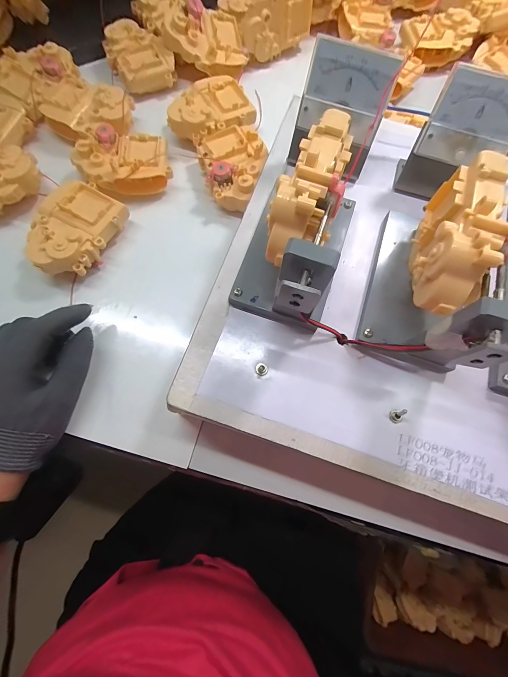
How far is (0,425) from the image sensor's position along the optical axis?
0.737 ft

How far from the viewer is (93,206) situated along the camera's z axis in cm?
29.5

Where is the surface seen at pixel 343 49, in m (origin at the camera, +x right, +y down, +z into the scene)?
(0.063, -0.205, 0.216)

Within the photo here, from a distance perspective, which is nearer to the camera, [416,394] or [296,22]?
[416,394]

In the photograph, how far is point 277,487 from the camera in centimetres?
27.0

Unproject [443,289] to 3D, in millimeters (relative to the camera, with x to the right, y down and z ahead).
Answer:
(107, -28, 173)

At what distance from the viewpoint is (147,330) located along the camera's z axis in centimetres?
29.6

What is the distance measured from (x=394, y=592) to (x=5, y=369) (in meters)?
0.954

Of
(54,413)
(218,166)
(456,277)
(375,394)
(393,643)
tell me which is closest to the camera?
(456,277)

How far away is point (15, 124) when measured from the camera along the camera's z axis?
326 millimetres

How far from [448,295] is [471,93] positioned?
6.37 inches

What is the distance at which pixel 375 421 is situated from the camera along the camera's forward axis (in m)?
0.208

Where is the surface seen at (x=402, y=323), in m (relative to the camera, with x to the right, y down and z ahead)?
(0.108, -0.011, 0.221)

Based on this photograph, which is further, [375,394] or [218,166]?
[218,166]

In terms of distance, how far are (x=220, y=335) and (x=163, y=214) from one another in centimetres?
18.7

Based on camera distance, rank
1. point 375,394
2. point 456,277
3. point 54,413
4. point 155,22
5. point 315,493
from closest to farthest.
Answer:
point 456,277
point 375,394
point 54,413
point 315,493
point 155,22

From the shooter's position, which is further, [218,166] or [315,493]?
[218,166]

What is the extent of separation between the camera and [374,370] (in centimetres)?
21.9

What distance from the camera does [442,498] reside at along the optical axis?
0.643 feet

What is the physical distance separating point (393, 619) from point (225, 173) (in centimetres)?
100.3

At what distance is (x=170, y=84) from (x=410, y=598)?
112.4 cm

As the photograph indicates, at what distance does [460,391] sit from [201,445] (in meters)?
0.208

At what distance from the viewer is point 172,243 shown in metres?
0.319
